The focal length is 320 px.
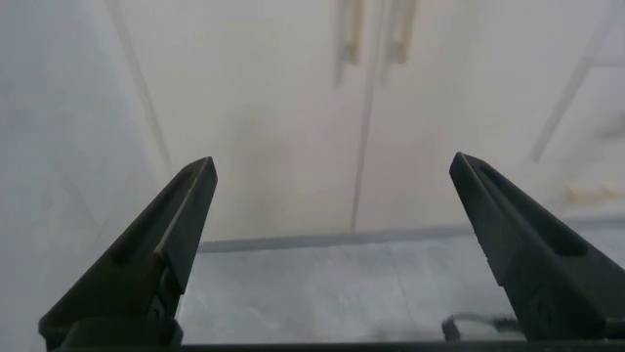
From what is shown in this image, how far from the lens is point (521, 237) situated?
88mm

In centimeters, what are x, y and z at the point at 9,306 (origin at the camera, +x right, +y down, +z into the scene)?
(-30.2, 12.7, 31.2)

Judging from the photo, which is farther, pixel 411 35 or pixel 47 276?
pixel 411 35

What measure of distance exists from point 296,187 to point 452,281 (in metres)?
0.495

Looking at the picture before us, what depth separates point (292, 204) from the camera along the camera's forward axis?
2.379 feet

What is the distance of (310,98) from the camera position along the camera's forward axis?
568 mm

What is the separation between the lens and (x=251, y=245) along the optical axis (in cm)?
86.9

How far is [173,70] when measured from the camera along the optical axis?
20.14 inches

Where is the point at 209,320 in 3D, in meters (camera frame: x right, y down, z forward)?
(-0.232, 0.324, 0.721)

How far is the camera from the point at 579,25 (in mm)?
545

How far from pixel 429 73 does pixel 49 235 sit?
61.6 cm

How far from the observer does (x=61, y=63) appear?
39.4cm

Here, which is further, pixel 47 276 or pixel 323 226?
pixel 323 226

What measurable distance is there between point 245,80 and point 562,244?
519mm

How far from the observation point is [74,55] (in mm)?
417

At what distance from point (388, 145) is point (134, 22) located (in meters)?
0.492

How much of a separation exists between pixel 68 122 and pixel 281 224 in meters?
0.468

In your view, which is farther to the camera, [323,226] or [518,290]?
[323,226]

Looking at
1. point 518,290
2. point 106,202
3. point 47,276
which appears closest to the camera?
point 518,290

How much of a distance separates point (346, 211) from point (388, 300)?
0.815 feet

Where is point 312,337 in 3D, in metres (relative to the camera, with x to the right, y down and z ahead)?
(0.007, 0.363, 0.720)

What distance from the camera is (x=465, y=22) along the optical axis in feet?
1.694

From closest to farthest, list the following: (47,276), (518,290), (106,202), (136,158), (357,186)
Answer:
(518,290) → (47,276) → (106,202) → (136,158) → (357,186)
